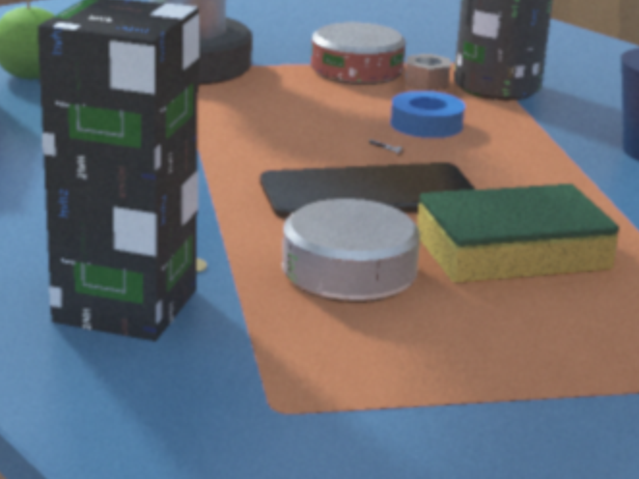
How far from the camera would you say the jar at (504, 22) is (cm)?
110.5 centimeters
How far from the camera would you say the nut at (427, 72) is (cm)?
115.0 centimeters
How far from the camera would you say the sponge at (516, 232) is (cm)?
82.0 centimeters
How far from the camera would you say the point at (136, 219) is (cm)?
71.0 centimeters
